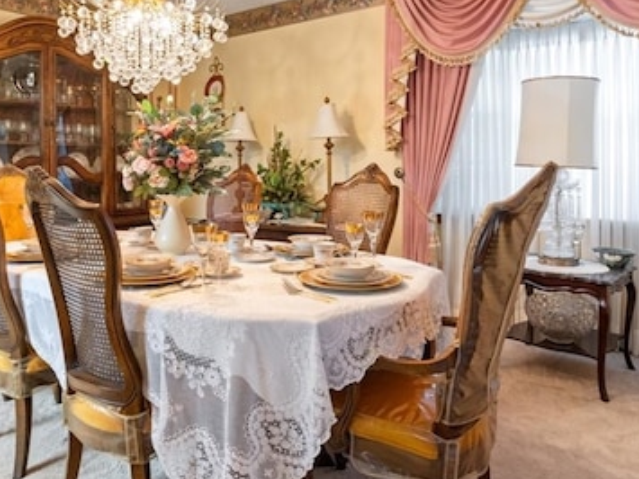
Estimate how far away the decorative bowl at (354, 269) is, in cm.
176.9
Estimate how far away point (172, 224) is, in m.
2.270
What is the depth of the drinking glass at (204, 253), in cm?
197.0
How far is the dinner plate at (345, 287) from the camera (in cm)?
172.9
